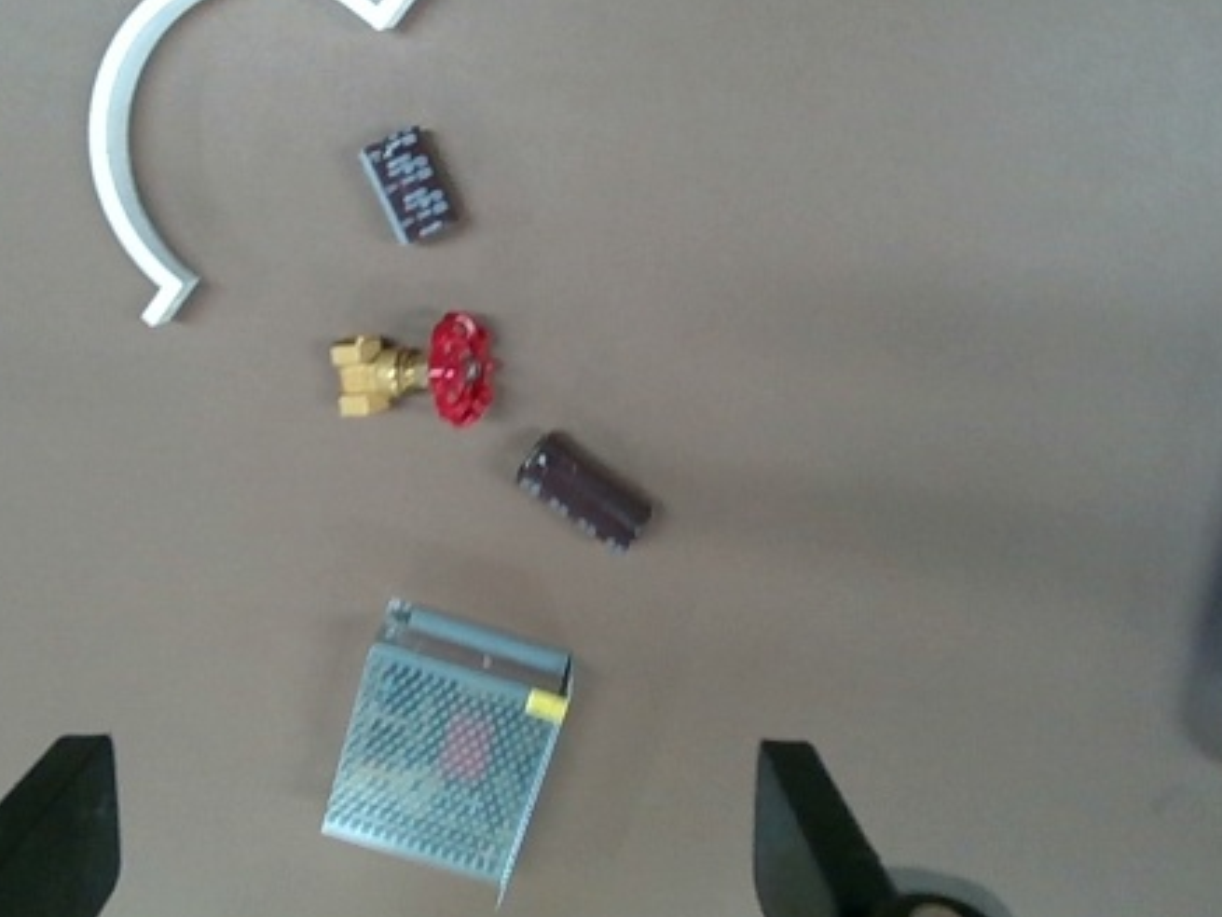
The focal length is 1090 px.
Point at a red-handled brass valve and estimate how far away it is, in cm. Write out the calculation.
Pixel: (378, 370)
Endpoints: (341, 387), (496, 363)
Size in pixels = sqrt((496 - 341)^2 + (387 - 363)^2) = 157 px
True size ≈ 7.3 cm
Depth = focal length * true size / size in pixels = 1090 * 7.3 / 157 = 50.7 cm
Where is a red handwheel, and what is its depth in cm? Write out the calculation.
Pixel: (459, 356)
Endpoints: (462, 314), (462, 426)
Size in pixels = 426 - 314 = 112 px
True size ≈ 5.1 cm
Depth = focal length * true size / size in pixels = 1090 * 5.1 / 112 = 49.6 cm
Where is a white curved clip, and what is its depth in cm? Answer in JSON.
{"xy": [118, 76], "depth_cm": 48.8}
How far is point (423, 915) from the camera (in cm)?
59.8
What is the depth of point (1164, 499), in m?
0.507
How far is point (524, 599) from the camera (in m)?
0.549
